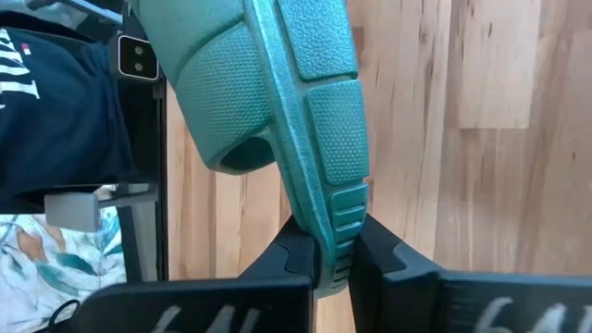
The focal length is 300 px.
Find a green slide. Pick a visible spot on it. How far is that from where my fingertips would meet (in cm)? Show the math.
Where the fingertips would meet: at (330, 219), depth ~ 10.9 cm
Green slide: at (255, 55), depth ~ 7.4 cm
Forward = object depth - fingertip depth = 7.4 - 10.9 = -3.5 cm
Right of the fingertips ~ -2.2 cm
Down from the fingertips ~ -4.6 cm
Distance = sqrt(forward**2 + right**2 + down**2) = sqrt((-3.5)**2 + (-2.2)**2 + (-4.6)**2) = 6.2 cm
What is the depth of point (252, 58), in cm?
7.4
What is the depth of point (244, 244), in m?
0.297
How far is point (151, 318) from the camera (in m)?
0.036
